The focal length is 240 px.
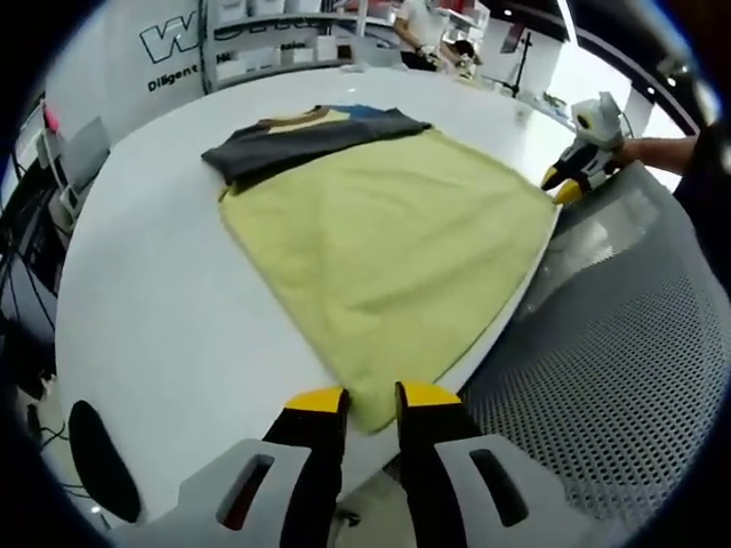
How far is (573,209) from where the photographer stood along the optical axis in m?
0.28

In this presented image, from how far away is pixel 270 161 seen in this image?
222 millimetres

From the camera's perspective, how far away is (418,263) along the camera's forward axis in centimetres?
17.6

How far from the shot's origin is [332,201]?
209 mm

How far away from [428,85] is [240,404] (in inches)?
43.63

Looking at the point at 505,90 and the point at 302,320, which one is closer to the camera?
the point at 302,320

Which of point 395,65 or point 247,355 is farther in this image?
point 395,65

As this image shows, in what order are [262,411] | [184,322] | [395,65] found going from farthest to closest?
[395,65] > [184,322] > [262,411]

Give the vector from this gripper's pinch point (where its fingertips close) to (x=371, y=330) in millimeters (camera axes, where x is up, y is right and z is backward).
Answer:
(17, 4, -16)

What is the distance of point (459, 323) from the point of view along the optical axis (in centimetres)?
15.0

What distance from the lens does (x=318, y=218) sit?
194 mm

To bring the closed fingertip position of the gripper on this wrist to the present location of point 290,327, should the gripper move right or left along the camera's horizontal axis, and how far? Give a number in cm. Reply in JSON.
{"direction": "left", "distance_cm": 4.6}

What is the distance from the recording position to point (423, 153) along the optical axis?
0.949ft

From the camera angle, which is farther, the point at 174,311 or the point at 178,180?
the point at 178,180

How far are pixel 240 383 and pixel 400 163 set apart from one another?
0.27 m

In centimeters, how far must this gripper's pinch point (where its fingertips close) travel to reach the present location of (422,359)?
3.5

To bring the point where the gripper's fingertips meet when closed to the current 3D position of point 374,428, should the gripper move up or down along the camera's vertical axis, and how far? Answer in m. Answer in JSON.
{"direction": "down", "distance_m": 0.032}

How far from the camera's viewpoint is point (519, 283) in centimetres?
17.7

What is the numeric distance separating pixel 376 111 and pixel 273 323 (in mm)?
403

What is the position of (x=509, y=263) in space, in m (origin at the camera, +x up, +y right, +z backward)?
(0.010, 0.123, -0.188)

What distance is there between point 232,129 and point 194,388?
421 millimetres

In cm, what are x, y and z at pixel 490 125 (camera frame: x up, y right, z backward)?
(37.1, 30.0, -46.6)

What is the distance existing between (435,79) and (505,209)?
1.22 metres

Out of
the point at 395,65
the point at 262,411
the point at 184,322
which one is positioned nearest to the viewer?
the point at 262,411

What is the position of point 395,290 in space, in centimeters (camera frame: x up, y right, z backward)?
(-1.1, 1.7, -15.9)

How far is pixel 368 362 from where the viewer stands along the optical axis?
5.11 inches

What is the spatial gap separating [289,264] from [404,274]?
0.08 meters
